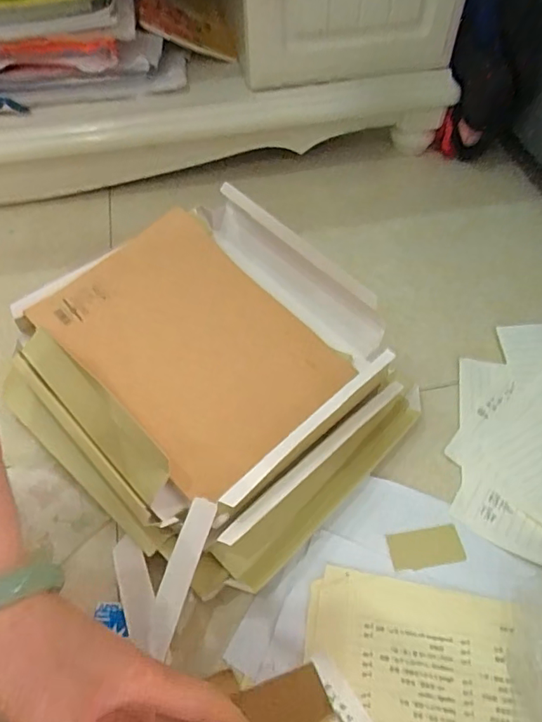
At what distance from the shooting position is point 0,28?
1.808ft

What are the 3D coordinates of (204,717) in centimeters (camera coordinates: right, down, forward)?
(-3.1, 16.9, 23.8)

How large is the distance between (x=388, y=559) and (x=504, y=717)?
12.9 centimetres

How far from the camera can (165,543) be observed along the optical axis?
1.370 feet

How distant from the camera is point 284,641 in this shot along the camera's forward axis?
392mm

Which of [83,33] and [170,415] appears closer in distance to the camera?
[170,415]

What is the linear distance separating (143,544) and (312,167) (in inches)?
22.65

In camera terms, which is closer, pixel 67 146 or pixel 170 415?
pixel 170 415

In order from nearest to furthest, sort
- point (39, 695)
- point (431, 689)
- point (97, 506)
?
point (39, 695) < point (431, 689) < point (97, 506)

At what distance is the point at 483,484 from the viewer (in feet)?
1.522

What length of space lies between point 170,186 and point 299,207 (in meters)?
0.196

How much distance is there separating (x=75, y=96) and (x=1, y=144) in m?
0.114

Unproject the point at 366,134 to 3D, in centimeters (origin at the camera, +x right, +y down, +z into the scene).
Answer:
(14.2, -33.5, 74.2)

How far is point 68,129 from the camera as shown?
65.3cm

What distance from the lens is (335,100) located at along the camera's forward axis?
68.5cm

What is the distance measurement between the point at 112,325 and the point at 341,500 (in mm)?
283

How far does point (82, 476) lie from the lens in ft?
1.483

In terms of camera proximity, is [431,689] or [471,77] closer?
[431,689]

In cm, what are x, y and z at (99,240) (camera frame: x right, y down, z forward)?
(-23.8, -16.7, 69.3)

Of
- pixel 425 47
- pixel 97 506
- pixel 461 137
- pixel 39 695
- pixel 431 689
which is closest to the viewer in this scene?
pixel 39 695

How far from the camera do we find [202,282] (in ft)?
1.773

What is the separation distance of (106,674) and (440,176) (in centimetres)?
74.5

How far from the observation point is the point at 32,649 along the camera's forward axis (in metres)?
0.204
